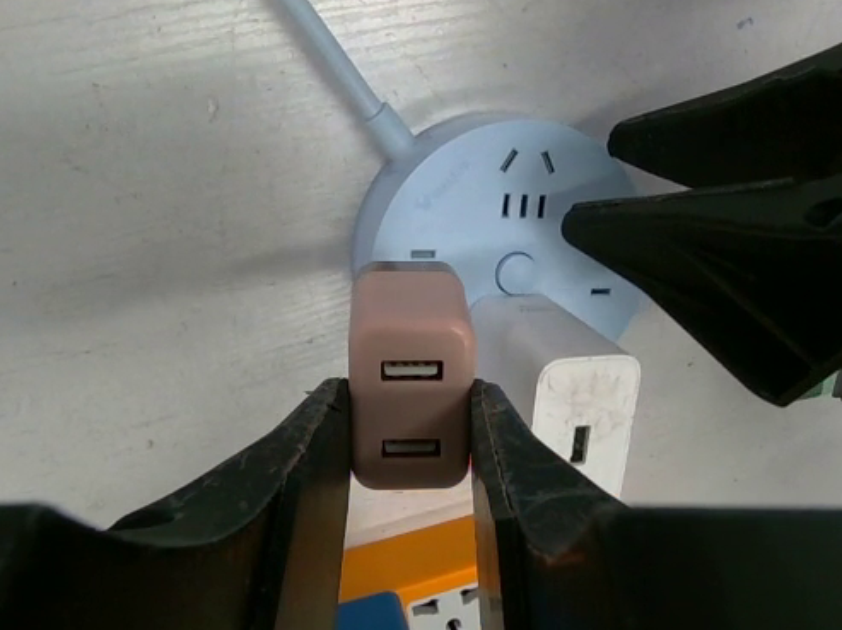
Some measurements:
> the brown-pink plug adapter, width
2.5 cm
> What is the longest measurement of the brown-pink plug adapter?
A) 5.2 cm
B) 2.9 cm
A)
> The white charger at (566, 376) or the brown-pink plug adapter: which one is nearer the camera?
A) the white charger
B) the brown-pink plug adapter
B)
